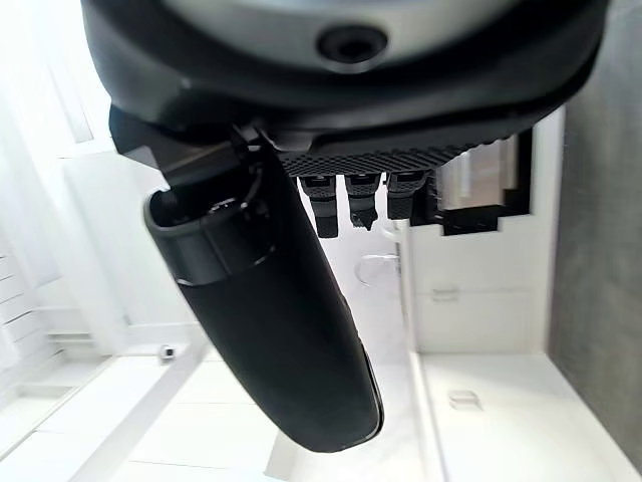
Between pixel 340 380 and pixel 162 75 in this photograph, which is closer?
pixel 162 75

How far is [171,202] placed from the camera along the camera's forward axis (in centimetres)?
6.1

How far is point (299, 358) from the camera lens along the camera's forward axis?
2.73 inches

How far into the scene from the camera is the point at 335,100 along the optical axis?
1.90 inches

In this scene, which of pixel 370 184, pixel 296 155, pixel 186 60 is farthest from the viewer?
pixel 370 184

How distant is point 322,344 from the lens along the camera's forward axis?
0.07 m

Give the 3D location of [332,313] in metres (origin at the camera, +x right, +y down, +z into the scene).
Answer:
(0.003, 0.015, 0.072)

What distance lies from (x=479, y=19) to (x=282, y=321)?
2.40 inches

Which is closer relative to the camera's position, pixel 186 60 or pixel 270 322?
pixel 186 60

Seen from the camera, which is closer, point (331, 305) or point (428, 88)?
point (428, 88)

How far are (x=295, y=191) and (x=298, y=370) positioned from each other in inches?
1.61

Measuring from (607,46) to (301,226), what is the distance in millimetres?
1381

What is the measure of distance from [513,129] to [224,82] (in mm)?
50

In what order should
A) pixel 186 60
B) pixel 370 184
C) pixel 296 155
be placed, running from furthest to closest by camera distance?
pixel 370 184, pixel 296 155, pixel 186 60

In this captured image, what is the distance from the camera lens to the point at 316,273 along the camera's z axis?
6.9 centimetres

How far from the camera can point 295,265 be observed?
65 mm

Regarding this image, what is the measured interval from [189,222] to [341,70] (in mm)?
37

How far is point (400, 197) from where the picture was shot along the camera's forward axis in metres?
0.17

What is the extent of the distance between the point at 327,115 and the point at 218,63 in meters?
0.02

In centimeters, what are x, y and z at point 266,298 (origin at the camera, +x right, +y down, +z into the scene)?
(-1.2, 1.0, 6.4)

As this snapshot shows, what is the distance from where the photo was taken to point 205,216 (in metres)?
0.06

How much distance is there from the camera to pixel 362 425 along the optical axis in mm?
88

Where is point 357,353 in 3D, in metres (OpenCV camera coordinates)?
(0.010, 0.027, 0.080)
